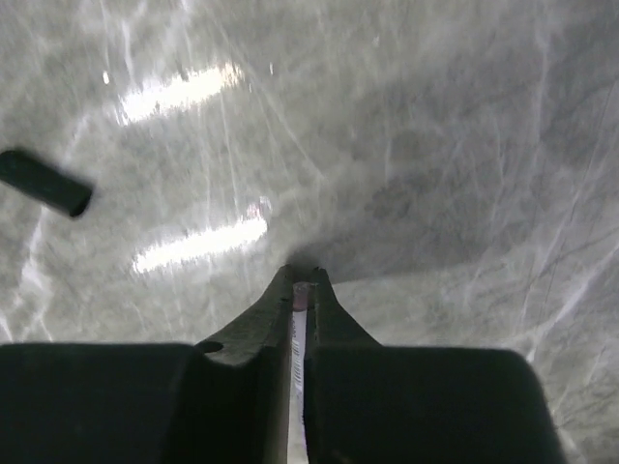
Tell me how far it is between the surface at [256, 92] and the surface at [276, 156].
~0.8 inches.
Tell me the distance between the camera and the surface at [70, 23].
~4.5 inches.
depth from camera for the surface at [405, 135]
~4.9 inches.
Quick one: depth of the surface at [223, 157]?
~5.2 inches.
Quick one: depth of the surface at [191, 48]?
~4.5 inches.
